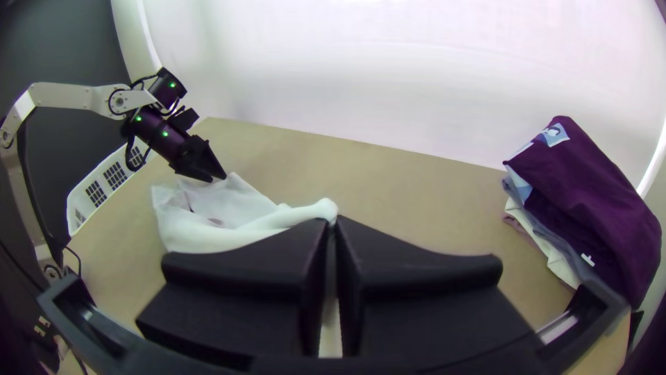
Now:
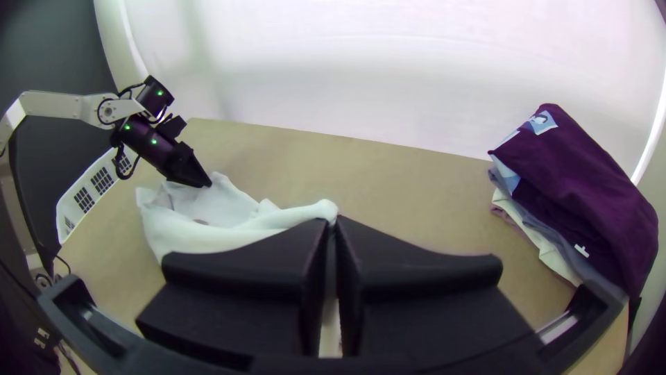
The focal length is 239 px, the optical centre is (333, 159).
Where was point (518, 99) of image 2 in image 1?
[532, 110]
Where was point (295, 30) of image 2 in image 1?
[314, 34]
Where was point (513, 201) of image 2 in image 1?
[524, 210]
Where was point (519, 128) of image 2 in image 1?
[533, 140]
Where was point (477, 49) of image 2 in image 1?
[493, 59]
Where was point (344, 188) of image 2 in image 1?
[361, 193]
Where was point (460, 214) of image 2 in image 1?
[473, 222]
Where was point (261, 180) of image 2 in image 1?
[278, 183]
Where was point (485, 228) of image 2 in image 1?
[497, 235]
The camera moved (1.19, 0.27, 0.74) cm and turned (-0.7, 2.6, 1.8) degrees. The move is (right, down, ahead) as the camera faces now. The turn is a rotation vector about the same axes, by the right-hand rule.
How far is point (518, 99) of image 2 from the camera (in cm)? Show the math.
Same point in image 1: (532, 110)
Lens distortion: too large to triangulate
Depth by eye ~ 36.0 cm
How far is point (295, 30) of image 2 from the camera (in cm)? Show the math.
Same point in image 1: (314, 34)
Lens distortion: too large to triangulate
Depth by eye ~ 47.4 cm
